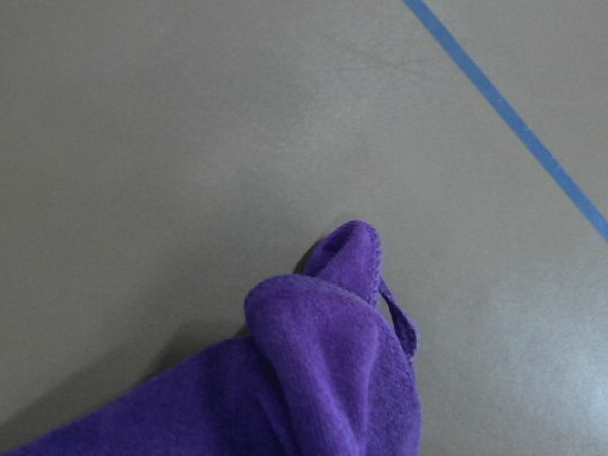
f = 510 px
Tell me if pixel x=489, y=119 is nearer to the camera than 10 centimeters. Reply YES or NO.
NO
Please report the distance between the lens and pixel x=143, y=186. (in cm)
19.9 centimeters
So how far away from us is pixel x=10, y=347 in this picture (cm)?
17.3 centimeters
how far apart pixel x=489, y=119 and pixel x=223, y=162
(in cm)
15.2 centimeters
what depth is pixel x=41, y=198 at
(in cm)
18.4 centimeters
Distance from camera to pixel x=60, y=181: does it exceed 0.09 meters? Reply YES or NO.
YES
